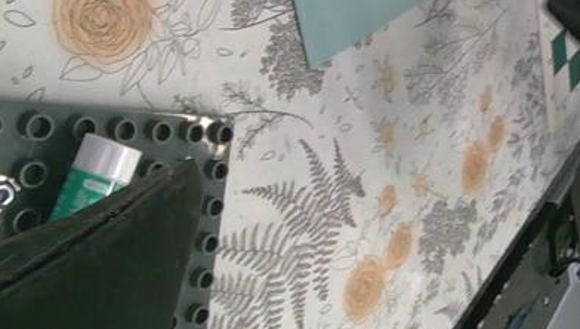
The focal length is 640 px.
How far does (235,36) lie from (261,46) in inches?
0.64

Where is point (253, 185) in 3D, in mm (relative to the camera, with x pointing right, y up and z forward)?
(-16, -10, 322)

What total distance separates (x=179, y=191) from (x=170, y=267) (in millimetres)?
15

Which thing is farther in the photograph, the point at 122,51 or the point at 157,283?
the point at 122,51

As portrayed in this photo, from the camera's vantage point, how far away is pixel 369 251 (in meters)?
0.402

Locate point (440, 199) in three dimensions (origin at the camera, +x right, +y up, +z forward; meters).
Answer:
(0.110, -0.025, 0.458)

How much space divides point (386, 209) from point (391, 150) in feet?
0.126

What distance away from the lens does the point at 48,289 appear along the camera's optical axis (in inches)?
3.62

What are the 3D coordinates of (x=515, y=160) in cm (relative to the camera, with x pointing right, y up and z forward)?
(20.0, 0.2, 54.4)

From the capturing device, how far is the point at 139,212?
120 mm

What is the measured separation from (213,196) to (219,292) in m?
0.056

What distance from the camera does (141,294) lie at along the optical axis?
4.83 inches

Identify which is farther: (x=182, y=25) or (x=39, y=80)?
(x=182, y=25)

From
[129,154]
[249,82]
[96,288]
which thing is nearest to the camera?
[96,288]

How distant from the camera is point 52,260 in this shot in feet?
0.310

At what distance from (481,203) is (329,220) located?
193 millimetres

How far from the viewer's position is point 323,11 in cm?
33.3

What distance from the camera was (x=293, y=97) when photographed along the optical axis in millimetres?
329

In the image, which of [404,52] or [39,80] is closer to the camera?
[39,80]

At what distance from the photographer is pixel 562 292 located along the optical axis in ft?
2.238

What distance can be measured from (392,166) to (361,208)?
3.7 centimetres

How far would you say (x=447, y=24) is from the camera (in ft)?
1.394

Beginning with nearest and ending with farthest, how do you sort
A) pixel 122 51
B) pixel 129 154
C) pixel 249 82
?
pixel 129 154
pixel 122 51
pixel 249 82
